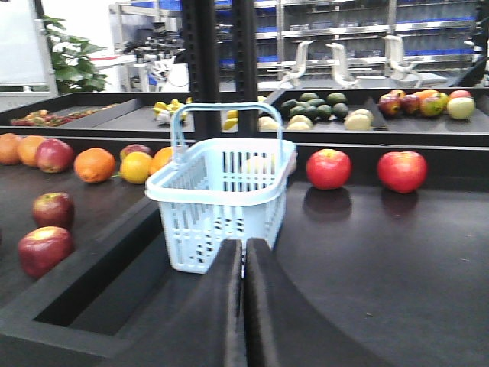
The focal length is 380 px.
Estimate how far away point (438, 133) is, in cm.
97.7
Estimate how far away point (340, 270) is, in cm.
58.0
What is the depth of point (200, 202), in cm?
50.3
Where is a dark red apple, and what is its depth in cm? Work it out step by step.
Location: (55, 154)
Edges: (54, 138), (54, 172)
Span in pixels = 172 − 138 = 34 px
Real span ≈ 9.5 cm
Depth = focal length × real span ÷ span in pixels = 380 × 9.5 ÷ 34 = 106.2 cm
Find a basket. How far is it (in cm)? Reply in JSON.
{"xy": [248, 172], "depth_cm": 77.7}
